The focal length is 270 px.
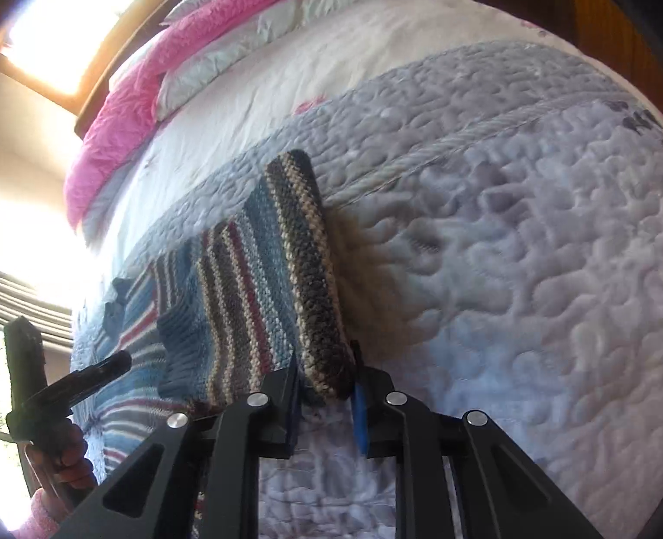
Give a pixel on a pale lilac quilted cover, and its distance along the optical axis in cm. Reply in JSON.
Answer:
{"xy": [521, 267], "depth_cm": 11.4}

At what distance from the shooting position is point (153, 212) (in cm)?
37.9

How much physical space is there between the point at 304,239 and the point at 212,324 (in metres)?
0.116

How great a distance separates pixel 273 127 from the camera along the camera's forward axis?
0.961 ft

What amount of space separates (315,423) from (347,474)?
0.130ft

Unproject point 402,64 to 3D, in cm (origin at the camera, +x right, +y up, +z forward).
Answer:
(8.0, 22.9, 22.4)

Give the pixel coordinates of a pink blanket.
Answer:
(122, 115)

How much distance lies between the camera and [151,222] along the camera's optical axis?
369 mm

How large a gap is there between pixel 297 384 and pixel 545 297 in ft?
0.412

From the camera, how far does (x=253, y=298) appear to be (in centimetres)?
17.3

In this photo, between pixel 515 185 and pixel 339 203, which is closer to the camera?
pixel 515 185

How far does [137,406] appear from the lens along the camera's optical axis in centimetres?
24.7

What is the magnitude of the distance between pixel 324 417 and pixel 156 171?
55.1 cm

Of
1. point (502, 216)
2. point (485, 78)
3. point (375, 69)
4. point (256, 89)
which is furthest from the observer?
point (256, 89)

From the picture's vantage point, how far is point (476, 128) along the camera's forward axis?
5.91 inches

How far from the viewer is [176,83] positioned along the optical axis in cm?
46.7

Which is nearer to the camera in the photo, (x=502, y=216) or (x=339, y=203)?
(x=502, y=216)

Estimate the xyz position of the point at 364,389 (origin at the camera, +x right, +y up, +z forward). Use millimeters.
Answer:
(11, -39, 81)

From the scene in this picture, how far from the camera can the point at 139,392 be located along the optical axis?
0.823ft
